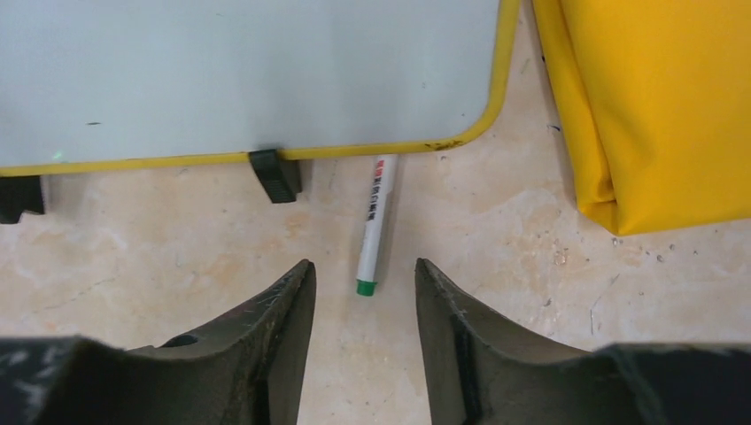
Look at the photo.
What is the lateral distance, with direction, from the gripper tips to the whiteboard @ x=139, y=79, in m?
0.088 m to the left
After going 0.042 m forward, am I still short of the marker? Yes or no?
no
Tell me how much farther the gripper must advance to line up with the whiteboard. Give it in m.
approx. 0.056 m
